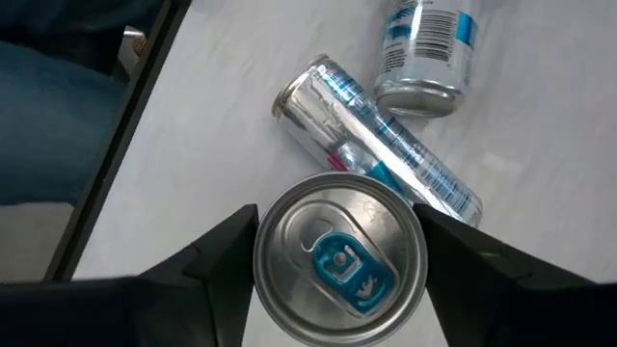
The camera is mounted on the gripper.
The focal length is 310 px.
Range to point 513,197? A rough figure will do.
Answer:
roughly 23 cm
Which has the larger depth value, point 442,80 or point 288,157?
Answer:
point 288,157
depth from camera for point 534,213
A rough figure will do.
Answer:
roughly 23 cm
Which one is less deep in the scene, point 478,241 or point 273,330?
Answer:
point 478,241
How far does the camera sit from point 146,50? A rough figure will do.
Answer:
roughly 24 cm
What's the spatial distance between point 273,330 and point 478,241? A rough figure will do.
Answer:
roughly 19 cm
